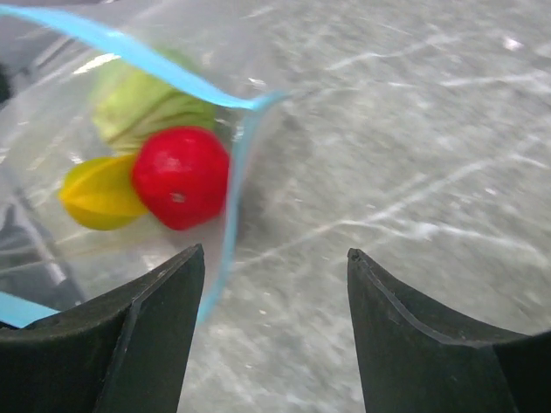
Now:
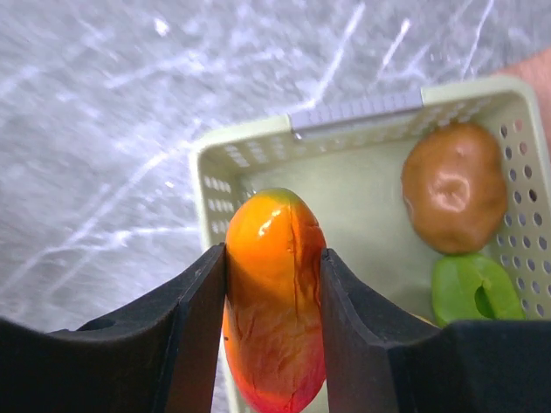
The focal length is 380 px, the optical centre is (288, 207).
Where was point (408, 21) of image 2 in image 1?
out of view
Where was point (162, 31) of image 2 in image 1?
[512, 47]
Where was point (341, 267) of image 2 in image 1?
on the gripper
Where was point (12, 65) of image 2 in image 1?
[352, 46]
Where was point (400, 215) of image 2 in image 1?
out of view
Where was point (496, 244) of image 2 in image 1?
out of view
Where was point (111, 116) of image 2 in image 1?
[441, 112]
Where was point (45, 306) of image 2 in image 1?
[326, 275]
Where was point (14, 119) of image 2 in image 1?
[342, 92]
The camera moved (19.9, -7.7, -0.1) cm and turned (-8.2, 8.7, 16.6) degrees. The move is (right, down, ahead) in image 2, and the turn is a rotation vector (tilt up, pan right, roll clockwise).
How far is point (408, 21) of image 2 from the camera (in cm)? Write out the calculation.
Match in image 1: out of view, so can't triangulate
Depth ≈ 31.1 cm
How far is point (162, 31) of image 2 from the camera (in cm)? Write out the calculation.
Match in image 1: (512, 47)
Lens distortion: small
With the camera's turn undone = (512, 47) rotated by (8.2, -8.7, -16.6) degrees = (394, -59)
Shift in x = 394 - 162 = 232 px
Pixels from centre = 394 - 288 = 106 px
Depth = (focal length * move right - pixels from centre * move ahead) / shift = (380 * 19.9 - 106 * (-0.1)) / 232 = (7562 - (-10.6)) / 232 = 7572.6 / 232 = 32.6 cm
